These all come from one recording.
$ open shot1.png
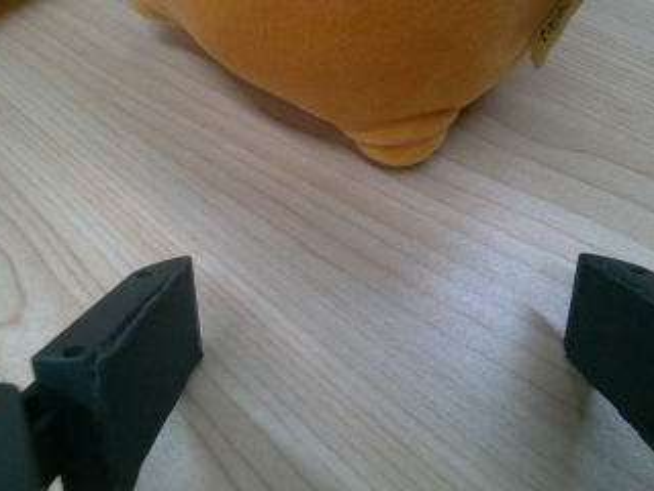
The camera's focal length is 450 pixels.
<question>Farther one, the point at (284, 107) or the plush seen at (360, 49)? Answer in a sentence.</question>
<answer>Of the point at (284, 107) and the plush seen at (360, 49), the one farther from the camera is the point at (284, 107).</answer>
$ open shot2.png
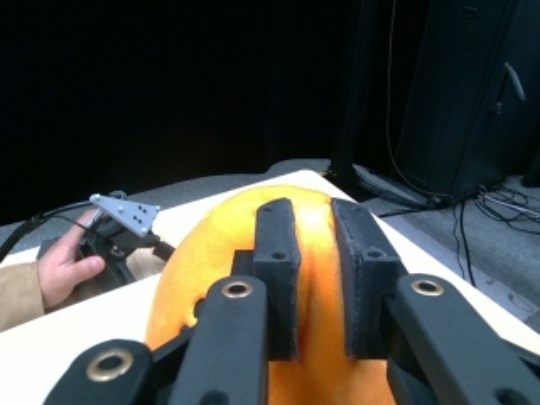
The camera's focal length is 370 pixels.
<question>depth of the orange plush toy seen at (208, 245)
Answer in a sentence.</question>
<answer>The scene depth at the orange plush toy seen at (208, 245) is 0.111 meters.</answer>
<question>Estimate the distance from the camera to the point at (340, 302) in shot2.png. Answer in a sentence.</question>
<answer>The distance from the camera to the point at (340, 302) in shot2.png comes out to 0.086 meters.</answer>
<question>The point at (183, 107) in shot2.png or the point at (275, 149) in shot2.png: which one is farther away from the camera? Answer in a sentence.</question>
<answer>Of the point at (183, 107) in shot2.png and the point at (275, 149) in shot2.png, the more remote from the camera is the point at (275, 149) in shot2.png.</answer>
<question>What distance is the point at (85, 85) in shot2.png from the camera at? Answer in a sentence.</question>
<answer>Measured from the camera, the point at (85, 85) in shot2.png is 1.328 meters away.</answer>
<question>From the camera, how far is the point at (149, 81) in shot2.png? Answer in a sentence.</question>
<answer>The scene depth at the point at (149, 81) in shot2.png is 1.420 meters.</answer>
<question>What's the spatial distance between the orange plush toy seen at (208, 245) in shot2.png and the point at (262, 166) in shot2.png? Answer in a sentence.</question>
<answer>The orange plush toy seen at (208, 245) in shot2.png and the point at (262, 166) in shot2.png are 1.778 meters apart.</answer>
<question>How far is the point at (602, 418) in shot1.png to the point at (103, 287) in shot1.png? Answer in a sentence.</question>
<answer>The straight-line distance between the point at (602, 418) in shot1.png and the point at (103, 287) in shot1.png is 0.118 meters.</answer>
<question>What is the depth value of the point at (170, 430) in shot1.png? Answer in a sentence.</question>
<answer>Looking through the camera, the point at (170, 430) in shot1.png is about 0.094 meters away.</answer>
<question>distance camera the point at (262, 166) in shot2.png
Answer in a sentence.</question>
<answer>In camera coordinates, the point at (262, 166) in shot2.png has a depth of 1.878 meters.</answer>
